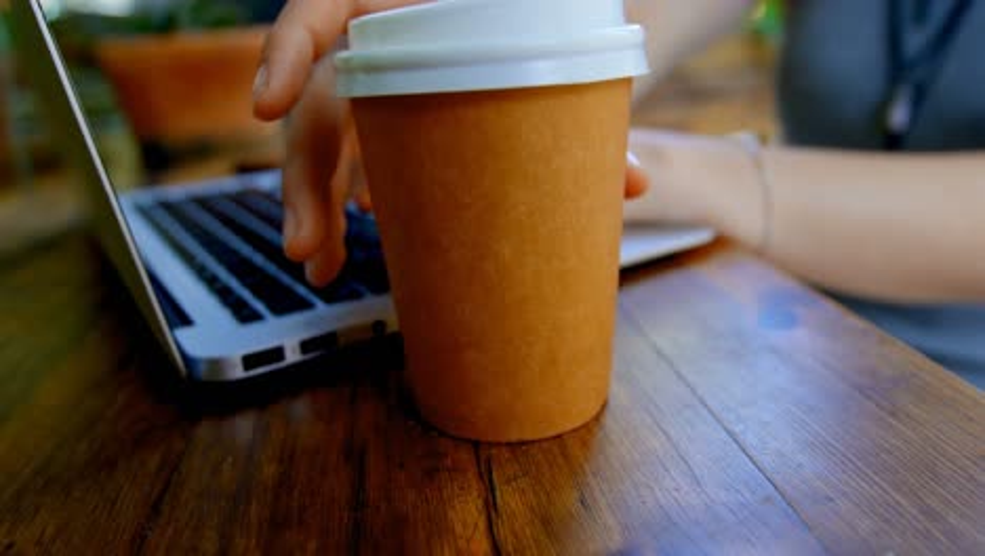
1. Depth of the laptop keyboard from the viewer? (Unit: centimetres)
32
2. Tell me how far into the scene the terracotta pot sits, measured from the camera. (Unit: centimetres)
103
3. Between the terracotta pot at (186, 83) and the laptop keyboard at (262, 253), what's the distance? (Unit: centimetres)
80
